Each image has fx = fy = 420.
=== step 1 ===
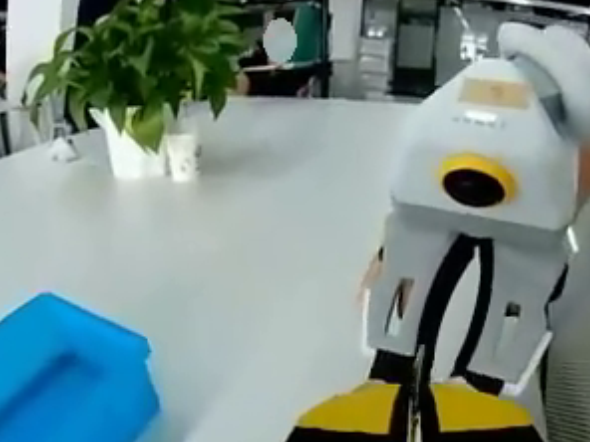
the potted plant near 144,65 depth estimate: 53 centimeters
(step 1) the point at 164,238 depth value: 49 centimeters
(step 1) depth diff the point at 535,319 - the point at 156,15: -46 centimeters
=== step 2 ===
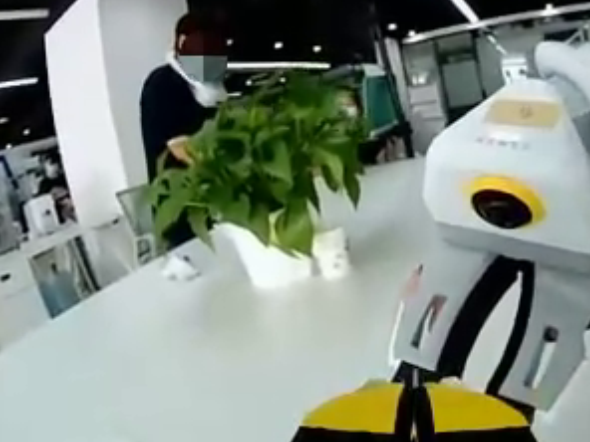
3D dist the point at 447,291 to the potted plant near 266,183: 46 centimeters
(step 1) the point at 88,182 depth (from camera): 71 centimeters
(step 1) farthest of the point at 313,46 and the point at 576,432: the point at 313,46
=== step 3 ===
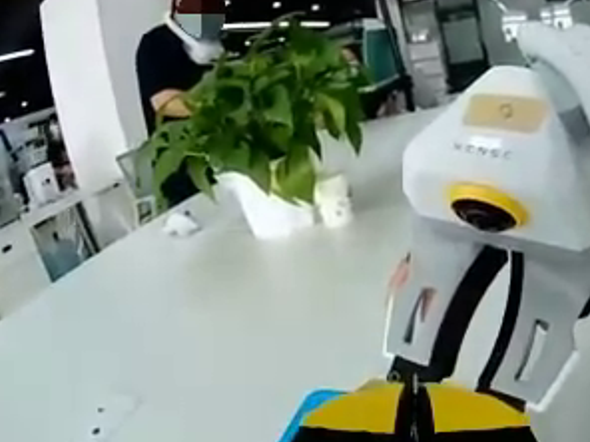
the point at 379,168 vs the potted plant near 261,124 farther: the point at 379,168
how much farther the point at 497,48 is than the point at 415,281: 426 centimeters
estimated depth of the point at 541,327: 15 centimeters
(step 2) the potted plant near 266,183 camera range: 62 centimeters
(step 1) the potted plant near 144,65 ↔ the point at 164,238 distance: 24 centimeters
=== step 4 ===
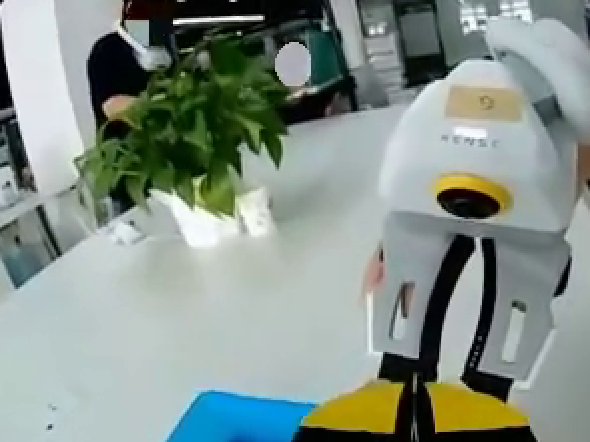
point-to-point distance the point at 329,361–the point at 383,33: 518 centimeters
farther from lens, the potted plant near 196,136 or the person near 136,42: the person
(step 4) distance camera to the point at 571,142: 13 centimeters
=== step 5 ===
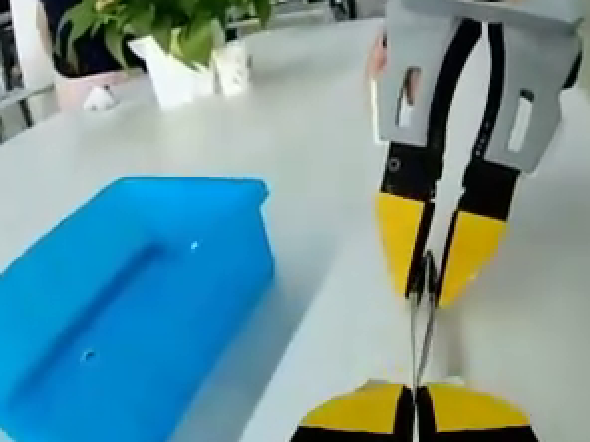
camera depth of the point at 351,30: 126 centimeters
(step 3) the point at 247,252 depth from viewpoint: 69 centimeters
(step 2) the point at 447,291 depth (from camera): 17 centimeters
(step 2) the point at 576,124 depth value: 12 centimeters
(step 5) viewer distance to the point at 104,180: 43 centimeters
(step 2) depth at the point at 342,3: 176 centimeters
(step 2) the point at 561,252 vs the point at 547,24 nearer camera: the point at 561,252
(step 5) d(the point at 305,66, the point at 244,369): 70 centimeters
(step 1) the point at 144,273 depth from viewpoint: 41 centimeters
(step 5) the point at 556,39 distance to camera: 13 centimeters
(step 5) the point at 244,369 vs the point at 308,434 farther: the point at 244,369
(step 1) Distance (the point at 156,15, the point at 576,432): 74 centimeters
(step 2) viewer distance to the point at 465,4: 443 centimeters
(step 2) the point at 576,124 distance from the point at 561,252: 5 centimeters
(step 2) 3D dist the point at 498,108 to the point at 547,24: 564 centimeters
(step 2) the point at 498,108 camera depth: 13 centimeters
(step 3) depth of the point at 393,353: 18 centimeters
